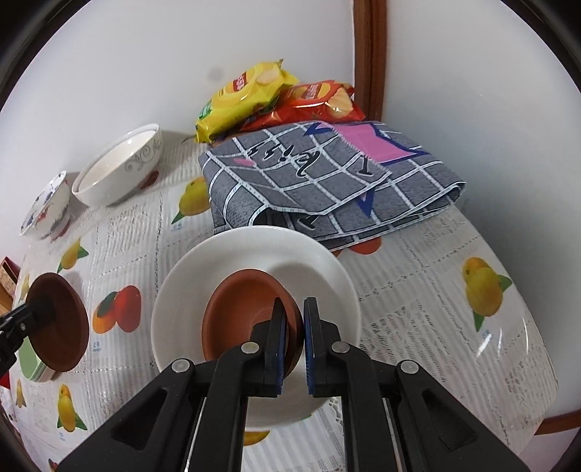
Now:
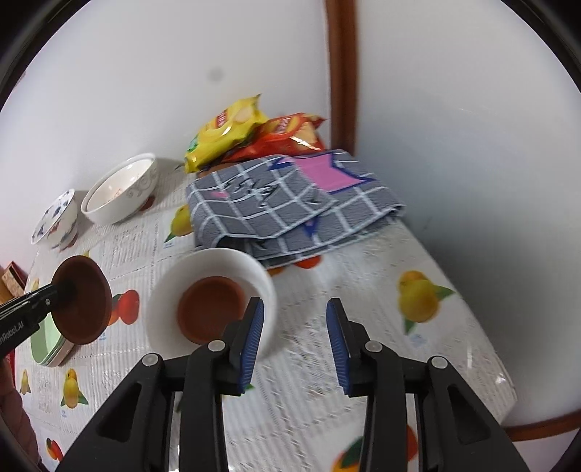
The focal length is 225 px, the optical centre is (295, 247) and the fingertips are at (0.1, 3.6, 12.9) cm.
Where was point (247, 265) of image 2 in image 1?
[304, 247]
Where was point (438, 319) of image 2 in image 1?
[502, 312]
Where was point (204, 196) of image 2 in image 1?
[226, 163]
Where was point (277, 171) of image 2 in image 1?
[314, 137]
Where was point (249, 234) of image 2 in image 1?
[295, 207]
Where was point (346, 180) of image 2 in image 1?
[396, 152]
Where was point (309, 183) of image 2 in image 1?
[356, 151]
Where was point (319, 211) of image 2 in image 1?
[375, 184]
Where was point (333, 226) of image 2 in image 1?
[393, 203]
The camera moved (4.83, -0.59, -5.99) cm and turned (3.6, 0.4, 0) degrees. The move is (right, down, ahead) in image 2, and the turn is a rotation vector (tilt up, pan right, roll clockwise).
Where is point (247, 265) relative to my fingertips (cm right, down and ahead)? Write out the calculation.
In image 1: (304, 247)
Lens distortion: small
Corrected for the turn = (304, 247) rotated by (-3.6, -0.4, 0) degrees = (302, 261)
Parallax in x = 302 - 247 = 55 px
Pixels from centre = 302 - 295 = 7 px
Depth = (focal length * move right - pixels from centre * move ahead) / parallax = (225 * 4.83 - 7 * (-5.99)) / 55 = (1086.75 - (-41.93)) / 55 = 1128.68 / 55 = 20.5 cm
Right of the camera = (x - centre x) * depth / focal length = (247 - 295) * 20.5 / 225 = -4.4 cm
Down from the camera = (y - centre y) * depth / focal length = (265 - 247) * 20.5 / 225 = 1.6 cm
Offset = (right, down, depth) - fingertips = (-4.4, 1.6, 20.5) - (0.1, 3.6, 12.9) = (-4.5, -2.0, 7.6) cm
If I closed now, would that point be between the fingertips? no
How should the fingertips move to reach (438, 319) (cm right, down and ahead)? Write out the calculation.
In image 1: (502, 312)
Lens distortion: too large to triangulate
Depth by eye: about 20.1 cm
Right of the camera: about 15.7 cm
Down from the camera: about 7.9 cm
Offset = (right, down, depth) - fingertips = (15.7, 7.9, 20.1) - (0.1, 3.6, 12.9) = (15.6, 4.3, 7.2) cm
If I closed now, would that point be between the fingertips? no
